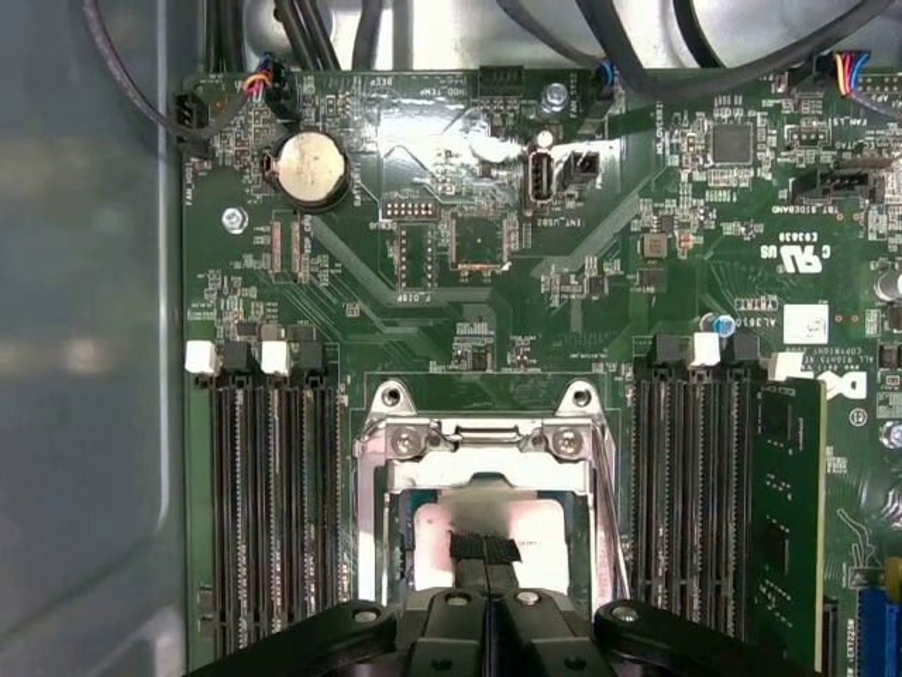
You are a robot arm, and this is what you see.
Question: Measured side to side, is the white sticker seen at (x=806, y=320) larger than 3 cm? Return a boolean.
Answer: False

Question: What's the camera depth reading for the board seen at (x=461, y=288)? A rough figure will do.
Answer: 17 cm

